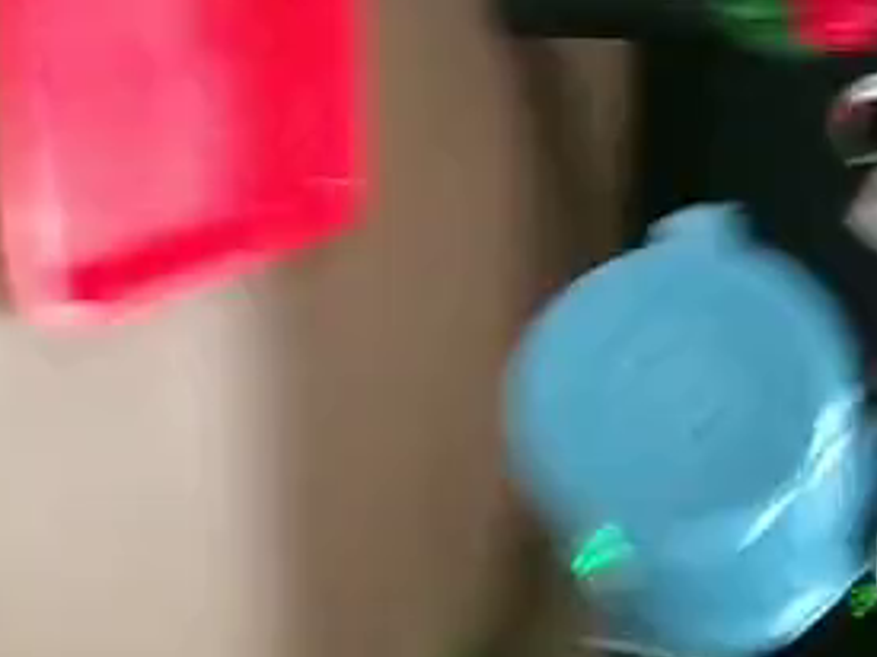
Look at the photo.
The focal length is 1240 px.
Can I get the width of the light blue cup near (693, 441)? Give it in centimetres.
9.1 centimetres
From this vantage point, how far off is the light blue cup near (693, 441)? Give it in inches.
12.6 inches
